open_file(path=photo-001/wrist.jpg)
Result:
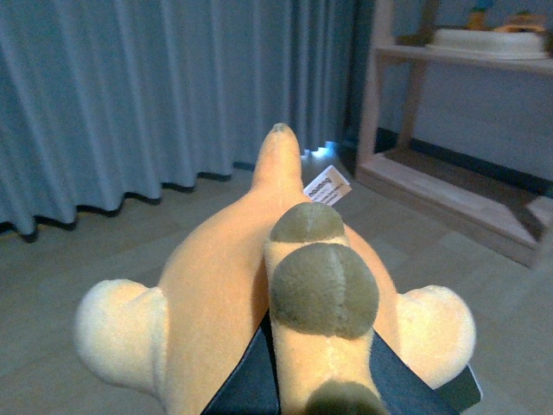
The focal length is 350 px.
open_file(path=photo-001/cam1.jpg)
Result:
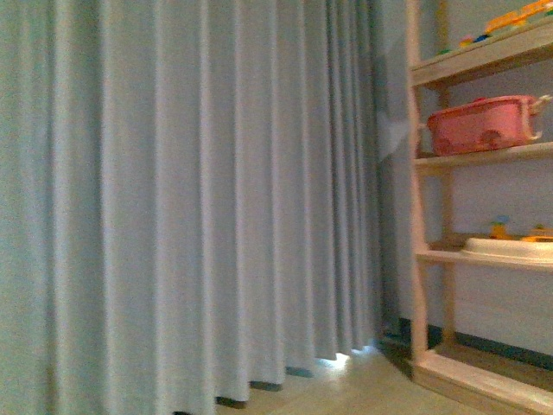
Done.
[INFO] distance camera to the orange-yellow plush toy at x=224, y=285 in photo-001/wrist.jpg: 12 cm.
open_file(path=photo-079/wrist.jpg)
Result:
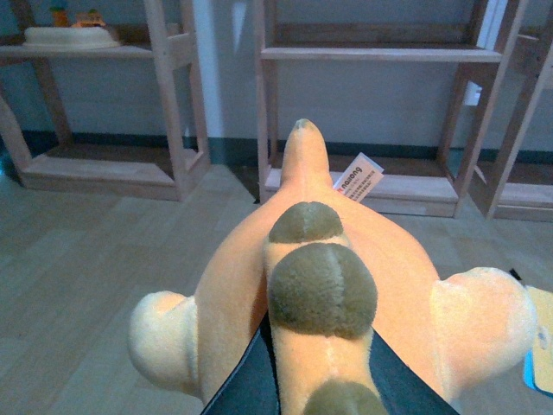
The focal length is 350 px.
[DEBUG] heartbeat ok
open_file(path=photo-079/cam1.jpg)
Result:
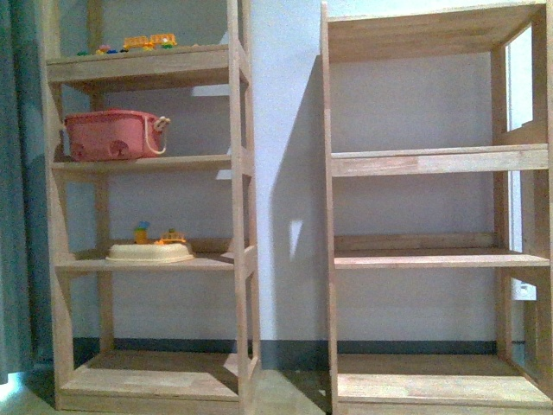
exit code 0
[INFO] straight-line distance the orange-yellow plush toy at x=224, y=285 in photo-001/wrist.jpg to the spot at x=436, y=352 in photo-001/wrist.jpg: 9 cm.
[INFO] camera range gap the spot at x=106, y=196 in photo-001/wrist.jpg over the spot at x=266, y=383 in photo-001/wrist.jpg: 101 cm.
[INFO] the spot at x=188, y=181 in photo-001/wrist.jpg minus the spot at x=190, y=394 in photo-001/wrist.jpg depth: 109 cm.
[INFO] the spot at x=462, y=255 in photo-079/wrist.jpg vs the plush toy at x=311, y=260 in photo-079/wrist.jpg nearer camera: The plush toy at x=311, y=260 in photo-079/wrist.jpg.
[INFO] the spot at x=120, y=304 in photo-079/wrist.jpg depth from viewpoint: 78 cm.
